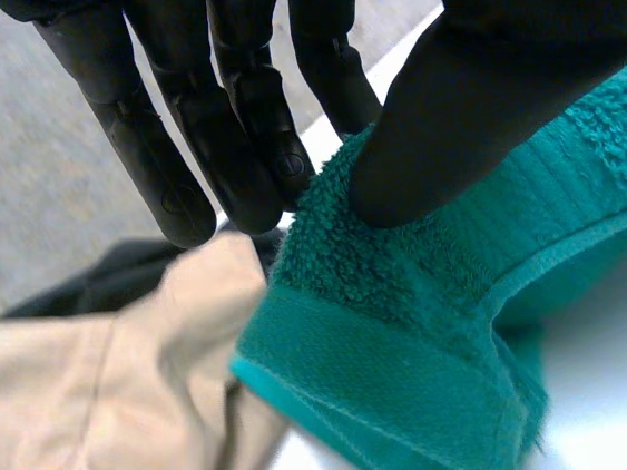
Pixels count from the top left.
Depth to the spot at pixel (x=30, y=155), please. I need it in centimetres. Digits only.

58

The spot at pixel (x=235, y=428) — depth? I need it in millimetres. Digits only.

263

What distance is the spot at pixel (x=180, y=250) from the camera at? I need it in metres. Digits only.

0.38

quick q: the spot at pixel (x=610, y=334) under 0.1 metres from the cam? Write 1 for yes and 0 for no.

0

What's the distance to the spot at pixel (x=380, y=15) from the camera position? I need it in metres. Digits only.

0.75

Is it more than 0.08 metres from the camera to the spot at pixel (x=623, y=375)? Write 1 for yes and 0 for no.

1

